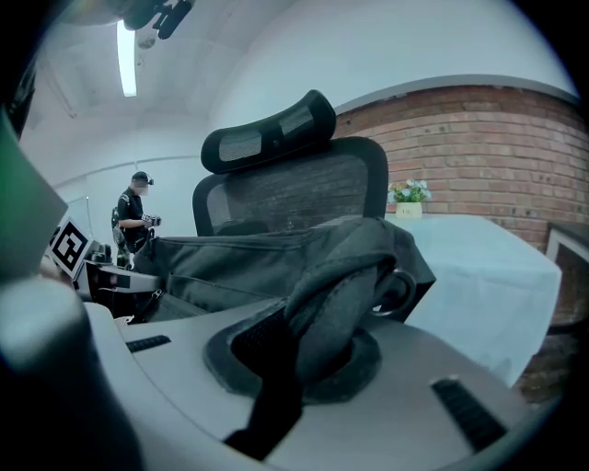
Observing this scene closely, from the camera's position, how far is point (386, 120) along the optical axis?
0.55 metres

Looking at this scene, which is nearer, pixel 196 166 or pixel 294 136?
pixel 294 136

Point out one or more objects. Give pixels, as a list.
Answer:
- bag [229, 258]
- person [135, 215]
- padded strap [341, 293]

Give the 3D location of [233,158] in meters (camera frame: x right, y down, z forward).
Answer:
(-0.161, -0.192, 0.317)

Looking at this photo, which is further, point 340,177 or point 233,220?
point 233,220

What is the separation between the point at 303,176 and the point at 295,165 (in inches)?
1.22

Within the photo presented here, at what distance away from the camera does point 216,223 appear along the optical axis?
1.196 feet

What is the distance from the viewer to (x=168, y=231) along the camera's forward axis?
195.7 centimetres

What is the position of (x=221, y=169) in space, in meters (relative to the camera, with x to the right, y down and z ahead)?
(-0.198, -0.168, 0.326)

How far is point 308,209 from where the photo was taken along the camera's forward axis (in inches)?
11.48

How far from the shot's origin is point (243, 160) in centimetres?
31.3

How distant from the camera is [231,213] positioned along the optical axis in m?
0.35

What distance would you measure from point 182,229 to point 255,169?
8.698 feet

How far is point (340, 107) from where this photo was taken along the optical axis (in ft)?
2.01

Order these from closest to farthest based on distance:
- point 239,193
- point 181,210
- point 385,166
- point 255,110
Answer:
point 385,166, point 239,193, point 255,110, point 181,210

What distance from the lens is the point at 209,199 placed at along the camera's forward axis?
1.178ft

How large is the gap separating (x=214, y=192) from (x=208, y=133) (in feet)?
9.89

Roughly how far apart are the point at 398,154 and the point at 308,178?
674mm
